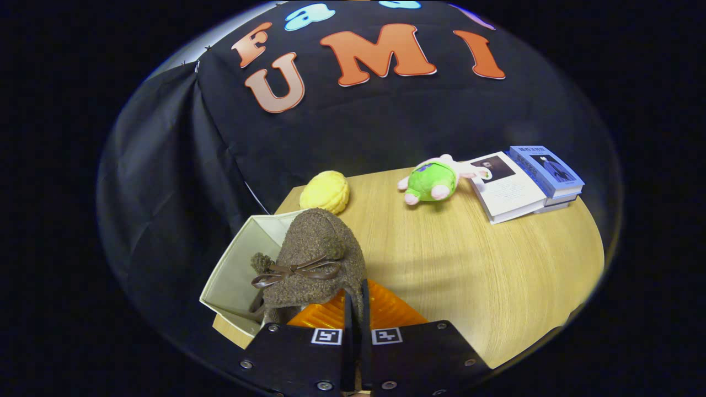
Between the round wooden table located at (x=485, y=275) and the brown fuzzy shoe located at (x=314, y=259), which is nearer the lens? The brown fuzzy shoe
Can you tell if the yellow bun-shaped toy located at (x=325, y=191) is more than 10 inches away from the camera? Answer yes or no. Yes
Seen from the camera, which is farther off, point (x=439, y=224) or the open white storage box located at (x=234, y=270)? Point (x=439, y=224)
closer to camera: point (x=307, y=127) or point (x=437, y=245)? Point (x=437, y=245)
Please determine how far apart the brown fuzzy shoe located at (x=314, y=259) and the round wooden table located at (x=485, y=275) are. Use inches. 12.8 inches
